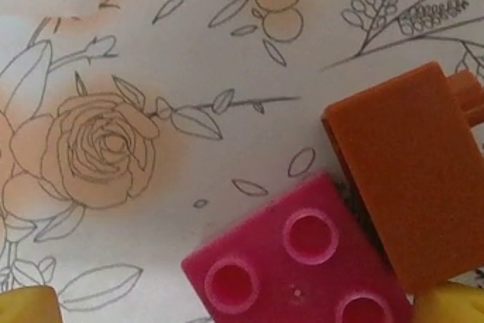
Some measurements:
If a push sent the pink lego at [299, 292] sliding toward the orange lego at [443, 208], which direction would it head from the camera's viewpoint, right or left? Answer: right
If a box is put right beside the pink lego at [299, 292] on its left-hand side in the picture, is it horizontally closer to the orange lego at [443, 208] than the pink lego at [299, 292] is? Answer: no
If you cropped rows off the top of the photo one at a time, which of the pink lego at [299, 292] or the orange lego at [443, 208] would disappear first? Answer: the orange lego
